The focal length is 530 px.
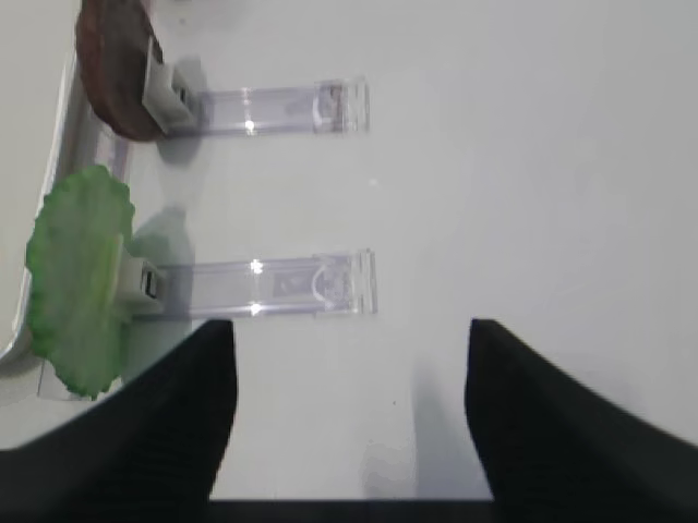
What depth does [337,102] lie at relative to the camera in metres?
0.369

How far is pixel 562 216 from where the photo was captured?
328mm

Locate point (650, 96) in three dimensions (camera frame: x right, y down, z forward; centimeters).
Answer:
(19.5, -9.7, 35.1)

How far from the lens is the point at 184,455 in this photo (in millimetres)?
89

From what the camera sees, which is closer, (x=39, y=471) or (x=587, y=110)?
(x=39, y=471)

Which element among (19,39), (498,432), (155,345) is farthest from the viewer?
(19,39)

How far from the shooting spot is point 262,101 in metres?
0.375

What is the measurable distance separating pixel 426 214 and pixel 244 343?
137 mm

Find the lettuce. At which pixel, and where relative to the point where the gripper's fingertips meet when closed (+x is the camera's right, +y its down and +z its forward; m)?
[76,274], offset (-0.131, -0.011, 0.135)

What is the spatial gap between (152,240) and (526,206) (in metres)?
0.239

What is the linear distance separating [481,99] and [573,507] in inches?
12.78

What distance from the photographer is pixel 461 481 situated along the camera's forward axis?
28.1 cm

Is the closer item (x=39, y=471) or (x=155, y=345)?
(x=39, y=471)

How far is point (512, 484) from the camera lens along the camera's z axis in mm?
95

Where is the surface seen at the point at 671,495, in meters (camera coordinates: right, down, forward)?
(0.033, 0.026, 0.056)

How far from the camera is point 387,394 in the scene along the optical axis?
299mm

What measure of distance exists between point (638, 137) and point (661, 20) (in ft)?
0.316

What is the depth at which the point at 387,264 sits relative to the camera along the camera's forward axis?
326mm
